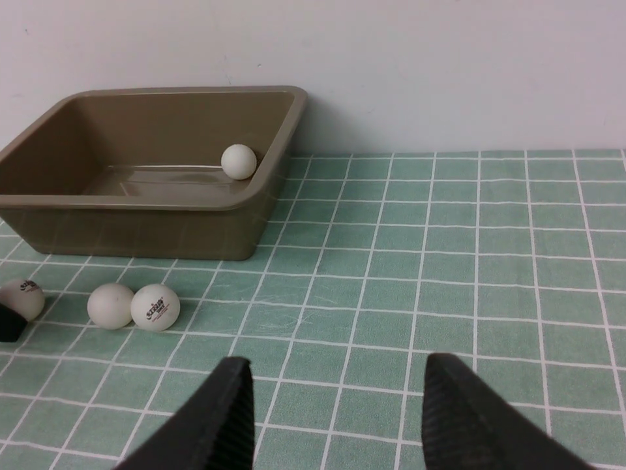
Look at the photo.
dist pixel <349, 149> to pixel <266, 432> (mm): 385
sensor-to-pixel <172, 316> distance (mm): 501
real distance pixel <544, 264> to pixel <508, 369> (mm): 124
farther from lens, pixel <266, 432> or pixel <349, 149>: pixel <349, 149>
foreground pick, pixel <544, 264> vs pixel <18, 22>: pixel <544, 264>
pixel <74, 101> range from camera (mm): 704
